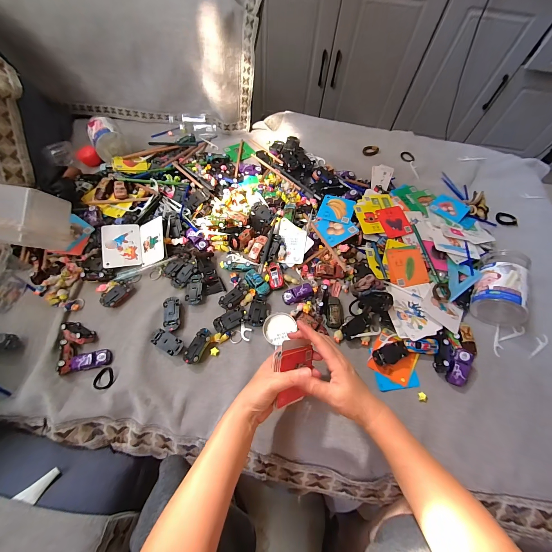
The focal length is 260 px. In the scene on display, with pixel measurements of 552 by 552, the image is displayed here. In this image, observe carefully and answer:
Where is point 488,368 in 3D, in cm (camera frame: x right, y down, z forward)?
(38.9, 16.9, 47.5)

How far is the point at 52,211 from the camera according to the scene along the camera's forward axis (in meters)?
0.503

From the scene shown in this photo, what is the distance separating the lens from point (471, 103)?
113.4cm

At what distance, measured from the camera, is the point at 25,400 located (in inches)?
17.20

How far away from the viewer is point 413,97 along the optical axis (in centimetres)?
115.7

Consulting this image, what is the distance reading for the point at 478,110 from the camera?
116.0 centimetres

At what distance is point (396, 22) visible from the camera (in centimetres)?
96.8

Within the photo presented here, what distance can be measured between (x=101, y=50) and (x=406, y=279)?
0.947 meters

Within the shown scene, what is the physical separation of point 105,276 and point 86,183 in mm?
296

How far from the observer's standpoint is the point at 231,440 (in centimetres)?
33.6

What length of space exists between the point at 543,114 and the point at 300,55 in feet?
3.533

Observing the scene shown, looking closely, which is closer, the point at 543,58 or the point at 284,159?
the point at 284,159

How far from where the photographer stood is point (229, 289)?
21.39 inches

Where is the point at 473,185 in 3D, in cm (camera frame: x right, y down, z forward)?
(54.8, -25.1, 71.9)

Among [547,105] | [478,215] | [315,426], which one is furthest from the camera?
[547,105]

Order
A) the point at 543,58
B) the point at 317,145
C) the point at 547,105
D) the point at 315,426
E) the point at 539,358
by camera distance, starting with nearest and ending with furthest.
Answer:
the point at 315,426, the point at 539,358, the point at 317,145, the point at 543,58, the point at 547,105

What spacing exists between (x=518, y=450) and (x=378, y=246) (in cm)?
41.5

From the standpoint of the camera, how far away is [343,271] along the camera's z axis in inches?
20.99

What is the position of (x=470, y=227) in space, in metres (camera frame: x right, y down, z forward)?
(0.457, -0.114, 0.609)

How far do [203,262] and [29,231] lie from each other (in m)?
0.306

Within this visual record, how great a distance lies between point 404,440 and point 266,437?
22.4 cm

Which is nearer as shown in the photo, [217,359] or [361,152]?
[217,359]

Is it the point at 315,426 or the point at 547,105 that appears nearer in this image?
the point at 315,426
